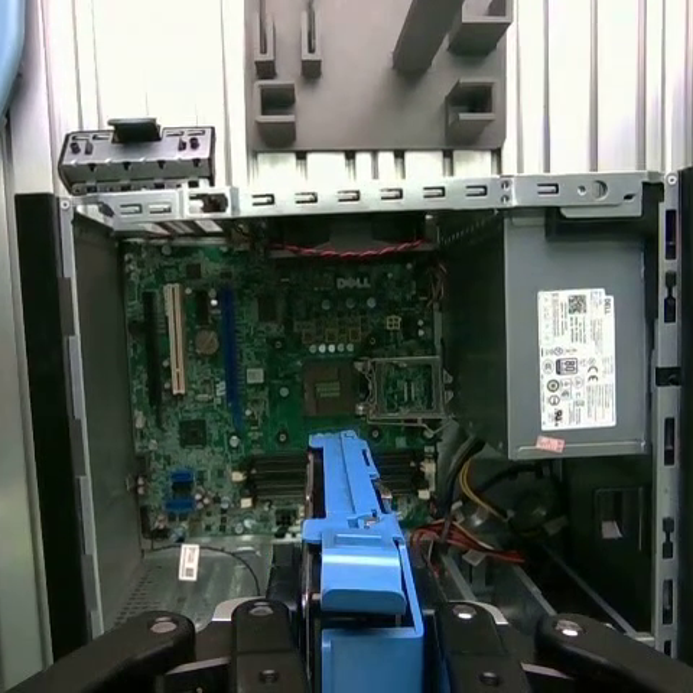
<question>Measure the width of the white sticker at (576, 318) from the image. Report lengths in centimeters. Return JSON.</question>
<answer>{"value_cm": 4.1}</answer>
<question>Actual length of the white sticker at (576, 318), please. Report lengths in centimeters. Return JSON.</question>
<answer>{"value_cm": 7.6}</answer>
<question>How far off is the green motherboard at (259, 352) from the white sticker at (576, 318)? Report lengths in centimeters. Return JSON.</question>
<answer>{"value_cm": 23.5}</answer>
